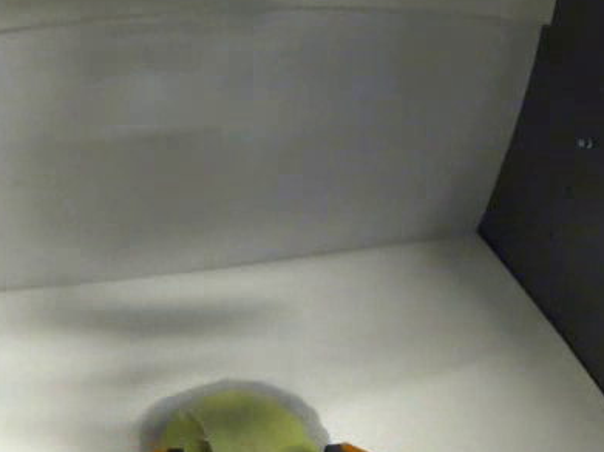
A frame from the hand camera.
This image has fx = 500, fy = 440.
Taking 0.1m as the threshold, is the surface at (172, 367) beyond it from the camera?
Yes
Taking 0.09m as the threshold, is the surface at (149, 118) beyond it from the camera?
Yes
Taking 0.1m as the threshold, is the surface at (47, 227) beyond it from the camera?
Yes
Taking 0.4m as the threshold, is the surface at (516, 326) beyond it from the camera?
No
